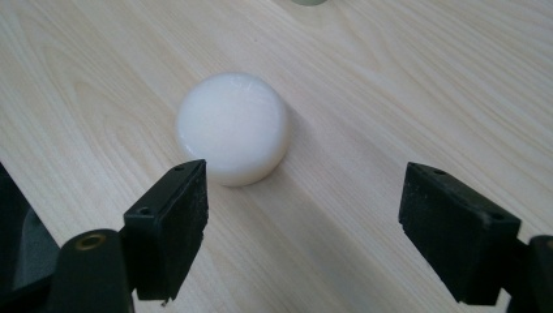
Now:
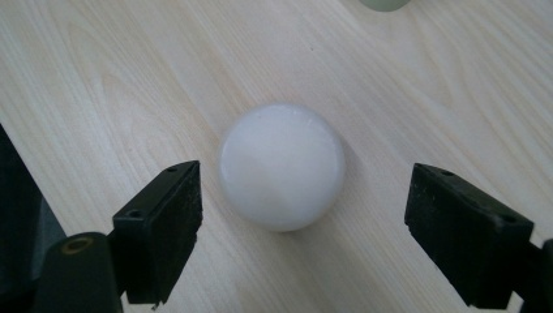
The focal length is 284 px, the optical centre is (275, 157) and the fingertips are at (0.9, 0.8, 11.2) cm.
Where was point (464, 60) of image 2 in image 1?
[385, 34]
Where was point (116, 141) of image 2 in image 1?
[89, 135]
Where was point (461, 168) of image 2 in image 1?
[399, 120]
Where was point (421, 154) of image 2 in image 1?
[362, 111]
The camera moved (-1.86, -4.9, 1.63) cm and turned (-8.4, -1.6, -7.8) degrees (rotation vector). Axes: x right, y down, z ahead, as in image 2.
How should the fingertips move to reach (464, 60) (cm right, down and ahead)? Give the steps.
Match in image 1: (385, 34)
Lens distortion: small
Without the rotation = (385, 34) rotated by (8.4, 1.6, 7.8) degrees = (423, -2)
Disparity in y = -2 - 60 = -62 px
Pixels from centre = -2 - 157 = -159 px
Depth = (focal length * move down - pixels from centre * move ahead) / disparity = (284 * (-4.9) - (-159) * 1.63) / (-62) = (-1391.6 - (-259.17)) / (-62) = -1132.43 / (-62) = 18.3 cm
Right of the camera ~ 12.4 cm
Down from the camera ~ -6.3 cm
From the fingertips = (right, down, depth) - fingertips = (12.4, -6.3, 18.3) - (0.9, 0.8, 11.2) = (11.5, -7.1, 7.1) cm
Between the fingers? no
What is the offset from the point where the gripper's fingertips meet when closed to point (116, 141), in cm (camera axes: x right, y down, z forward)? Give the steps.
Match in image 1: (89, 135)
Lens distortion: small
Without the rotation = (89, 135) rotated by (8.4, 1.6, 7.8) degrees = (103, 68)
Disparity in y = 68 - 141 = -73 px
Pixels from centre = 68 - 157 = -89 px
Depth = (focal length * move down - pixels from centre * move ahead) / disparity = (284 * (-4.9) - (-89) * 1.63) / (-73) = (-1391.6 - (-145.07)) / (-73) = -1246.53 / (-73) = 17.1 cm
Right of the camera = (x - centre x) * depth / focal length = (116 - 275) * 17.1 / 284 = -9.6 cm
Down from the camera = (y - centre y) * depth / focal length = (141 - 157) * 17.1 / 284 = -1.0 cm
From the fingertips = (right, down, depth) - fingertips = (-9.6, -1.0, 17.1) - (0.9, 0.8, 11.2) = (-10.5, -1.8, 5.9) cm
Between the fingers? no
